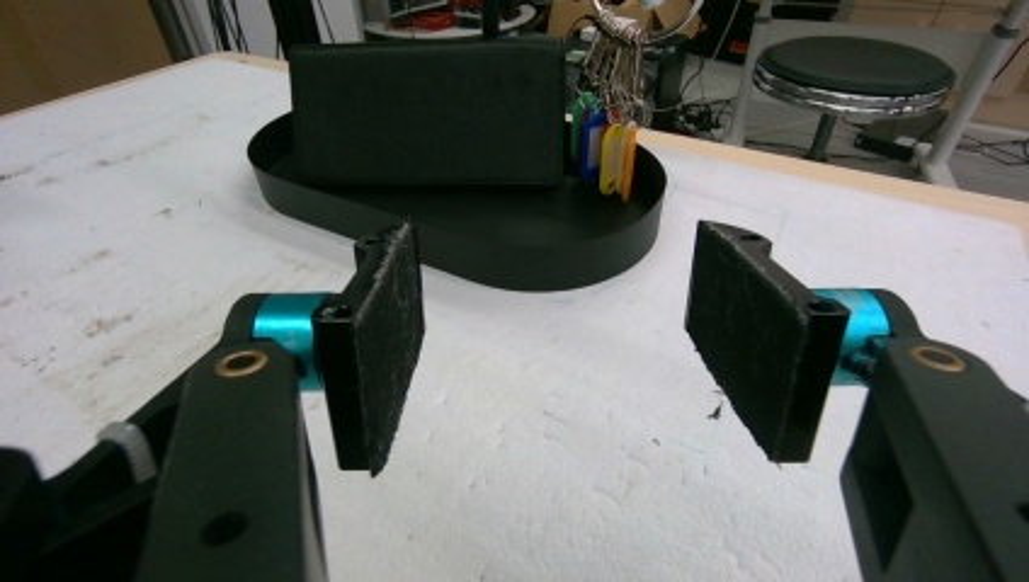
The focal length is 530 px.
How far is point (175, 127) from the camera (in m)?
0.472
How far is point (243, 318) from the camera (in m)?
0.083
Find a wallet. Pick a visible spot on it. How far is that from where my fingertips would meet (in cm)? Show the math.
Where the fingertips would meet: pixel (556, 321), depth ~ 11.2 cm
Wallet: pixel (423, 112), depth ~ 34.8 cm
Ahead = object depth - fingertip depth = 34.8 - 11.2 = 23.6 cm
Right of the fingertips ~ -6.9 cm
Down from the fingertips ~ -12.4 cm
Distance = sqrt(ahead**2 + right**2 + down**2) = sqrt(23.6**2 + (-6.9)**2 + (-12.4)**2) = 27.5 cm
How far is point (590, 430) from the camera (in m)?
0.213
